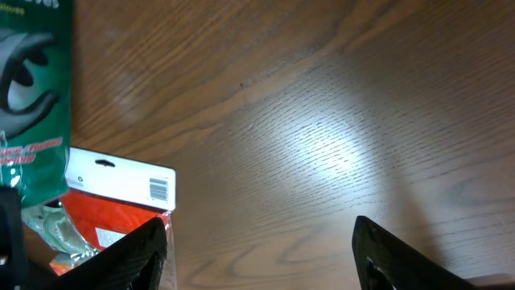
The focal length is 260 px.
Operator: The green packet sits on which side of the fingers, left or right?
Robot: left
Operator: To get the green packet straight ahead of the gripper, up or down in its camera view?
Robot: up
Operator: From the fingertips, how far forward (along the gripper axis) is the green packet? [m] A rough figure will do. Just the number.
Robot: 0.18
